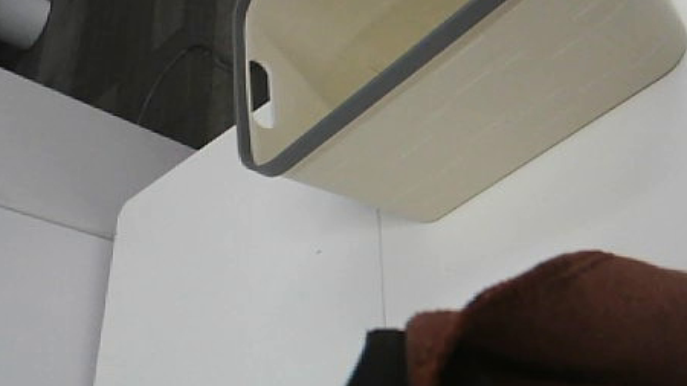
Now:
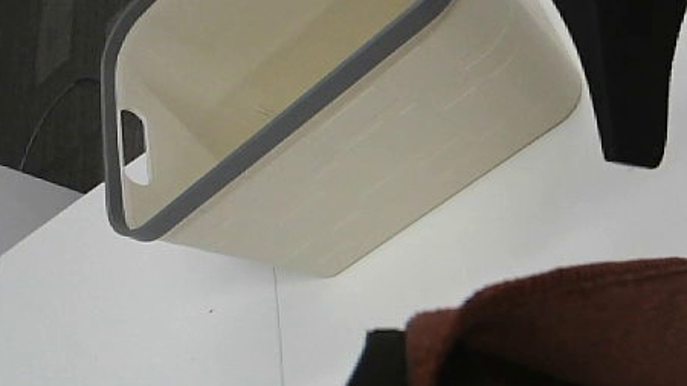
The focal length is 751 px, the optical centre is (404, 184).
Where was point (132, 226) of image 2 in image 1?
[258, 163]
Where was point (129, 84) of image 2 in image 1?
[255, 38]
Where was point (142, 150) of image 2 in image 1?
[266, 98]
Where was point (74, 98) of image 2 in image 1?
[186, 63]
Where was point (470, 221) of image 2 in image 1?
[569, 171]
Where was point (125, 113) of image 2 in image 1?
[253, 64]
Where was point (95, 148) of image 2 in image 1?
[205, 110]
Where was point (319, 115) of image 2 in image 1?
[433, 61]
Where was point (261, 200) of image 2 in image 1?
[374, 142]
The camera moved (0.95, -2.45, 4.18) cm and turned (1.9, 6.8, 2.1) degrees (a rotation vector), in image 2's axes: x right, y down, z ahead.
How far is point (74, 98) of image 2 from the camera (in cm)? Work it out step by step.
Match in image 1: (186, 63)
Lens distortion: small
Corrected for the turn = (186, 63) rotated by (-1.9, -6.8, -2.1) degrees = (83, 94)
Parallax in x = 83 - 74 = 9 px, too small to triangulate
Estimated depth ~ 309.6 cm
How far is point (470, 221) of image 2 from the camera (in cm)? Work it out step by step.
Match in image 1: (569, 171)
Lens distortion: small
Corrected for the turn = (569, 171) rotated by (-1.9, -6.8, -2.1) degrees = (477, 192)
Parallax in y = 192 - 221 = -29 px
Pixels from centre = 192 - 184 = 8 px
Depth = (focal length * move down - pixels from centre * move ahead) / parallax = (751 * (-2.45) - 8 * 4.18) / (-29) = (-1839.95 - 33.44) / (-29) = -1873.39 / (-29) = 64.6 cm
